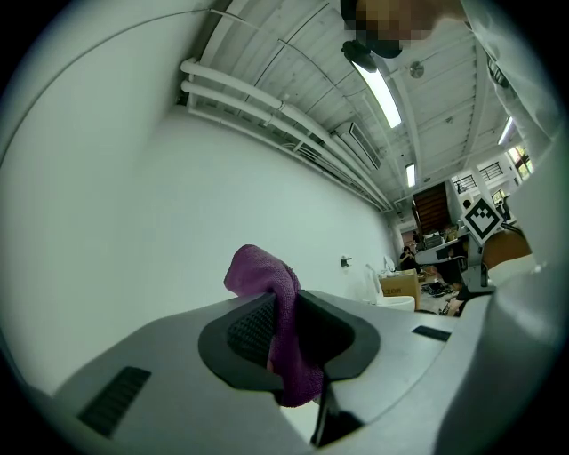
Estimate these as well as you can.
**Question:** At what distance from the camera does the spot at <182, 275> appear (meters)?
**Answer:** 0.671

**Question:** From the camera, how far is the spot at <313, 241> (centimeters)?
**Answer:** 147.7

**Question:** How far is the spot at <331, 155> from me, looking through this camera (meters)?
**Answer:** 1.806

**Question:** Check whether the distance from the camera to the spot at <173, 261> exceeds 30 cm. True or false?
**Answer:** True

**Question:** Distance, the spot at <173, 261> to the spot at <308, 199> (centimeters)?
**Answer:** 150.8

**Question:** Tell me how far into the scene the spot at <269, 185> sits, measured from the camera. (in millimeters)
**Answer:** 1327

